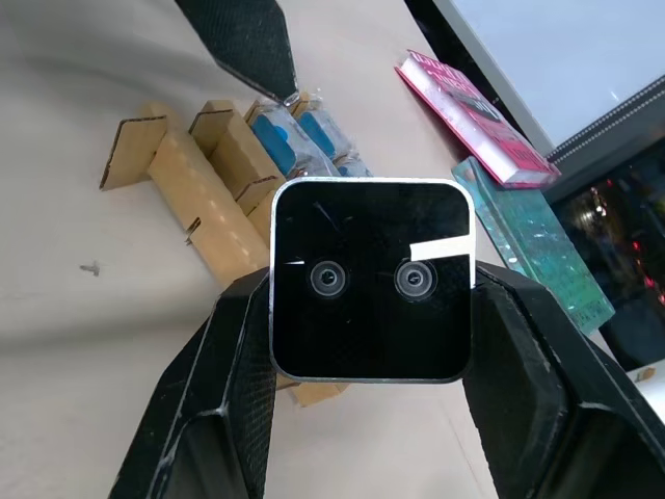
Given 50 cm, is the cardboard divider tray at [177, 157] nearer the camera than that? yes
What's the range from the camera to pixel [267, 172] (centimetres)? About 23.6 cm.
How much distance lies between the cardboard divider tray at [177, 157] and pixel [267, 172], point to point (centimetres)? That's roughly 5.0 cm.
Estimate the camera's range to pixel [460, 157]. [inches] Pixel [460, 157] sits about 22.3 in away.
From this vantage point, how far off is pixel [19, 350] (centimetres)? The depth is 16.0 cm.
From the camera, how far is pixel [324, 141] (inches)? Pixel [324, 141] sits about 10.8 in away.
